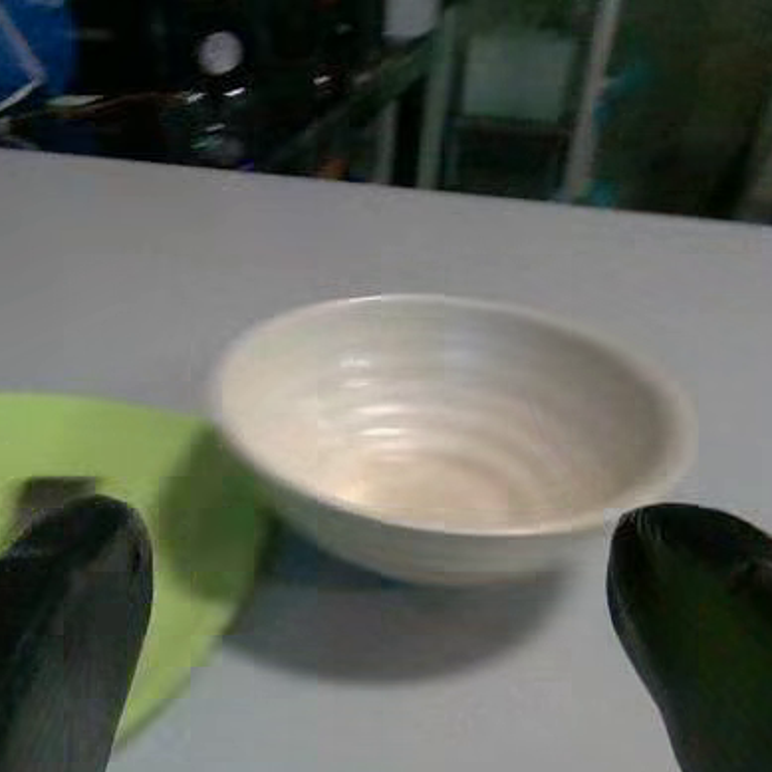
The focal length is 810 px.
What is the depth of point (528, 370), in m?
0.305
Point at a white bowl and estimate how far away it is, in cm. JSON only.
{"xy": [453, 425], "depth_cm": 31.3}
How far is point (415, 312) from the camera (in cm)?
31.9
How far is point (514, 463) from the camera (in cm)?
29.2
